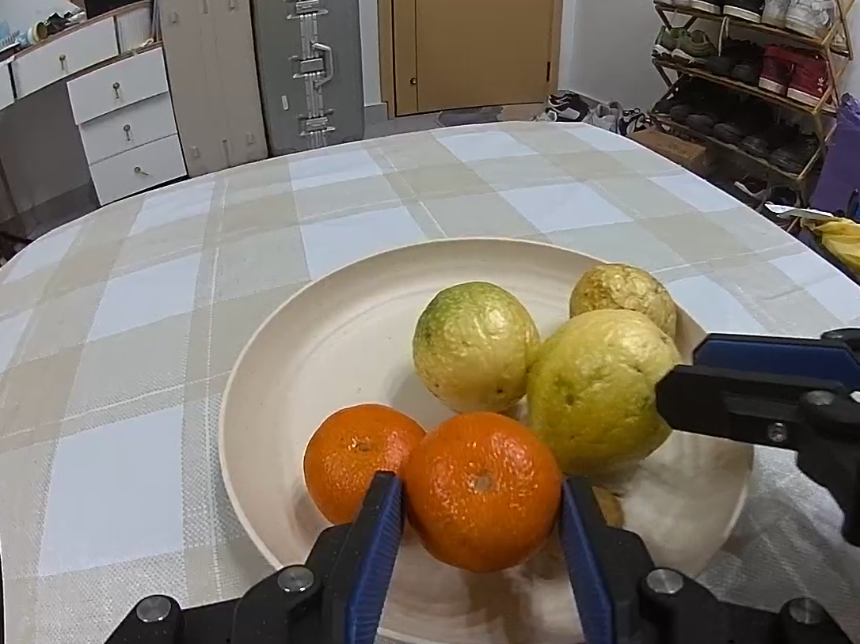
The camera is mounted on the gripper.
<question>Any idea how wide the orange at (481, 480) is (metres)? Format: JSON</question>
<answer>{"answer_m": 0.040}</answer>
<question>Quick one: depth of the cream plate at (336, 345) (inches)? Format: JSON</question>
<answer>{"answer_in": 9.6}</answer>
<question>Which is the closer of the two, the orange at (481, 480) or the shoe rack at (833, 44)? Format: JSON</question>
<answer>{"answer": "orange"}</answer>
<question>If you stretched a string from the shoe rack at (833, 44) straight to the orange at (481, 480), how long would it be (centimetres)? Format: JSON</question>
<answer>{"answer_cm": 186.7}</answer>
